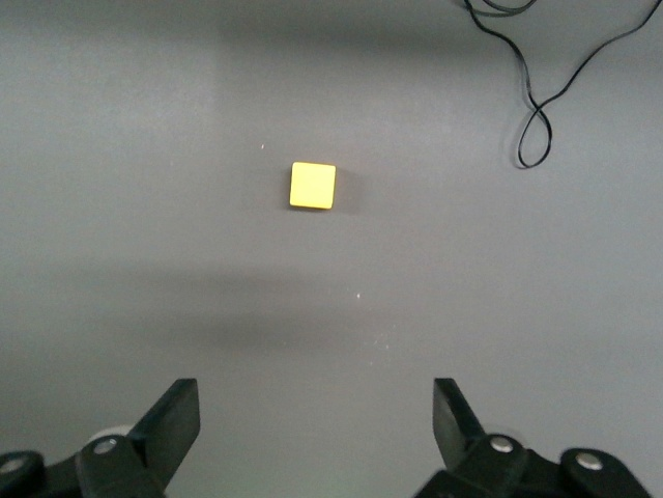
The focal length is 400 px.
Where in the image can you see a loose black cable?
[539,106]

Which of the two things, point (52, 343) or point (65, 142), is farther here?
point (52, 343)

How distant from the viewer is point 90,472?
95 millimetres

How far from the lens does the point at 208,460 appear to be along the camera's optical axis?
0.60m

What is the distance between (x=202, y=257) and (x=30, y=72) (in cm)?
31.3

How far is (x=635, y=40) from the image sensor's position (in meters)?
0.49

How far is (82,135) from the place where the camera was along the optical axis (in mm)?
514

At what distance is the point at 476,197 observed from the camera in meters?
0.52

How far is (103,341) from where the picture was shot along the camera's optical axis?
1.864ft

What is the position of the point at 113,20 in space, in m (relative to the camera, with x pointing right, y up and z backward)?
(-0.271, 0.283, -0.488)

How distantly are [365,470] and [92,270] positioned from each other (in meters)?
0.49

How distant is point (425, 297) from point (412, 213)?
0.384 feet

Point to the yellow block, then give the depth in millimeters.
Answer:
(312, 186), 478 millimeters

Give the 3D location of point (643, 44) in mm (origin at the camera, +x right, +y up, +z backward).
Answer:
(378, 252, -486)

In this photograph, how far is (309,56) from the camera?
493mm

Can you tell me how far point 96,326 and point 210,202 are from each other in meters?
0.25

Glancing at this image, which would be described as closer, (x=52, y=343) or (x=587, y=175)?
(x=587, y=175)

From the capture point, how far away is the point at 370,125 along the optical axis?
0.51 metres

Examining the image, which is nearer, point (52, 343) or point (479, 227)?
point (479, 227)
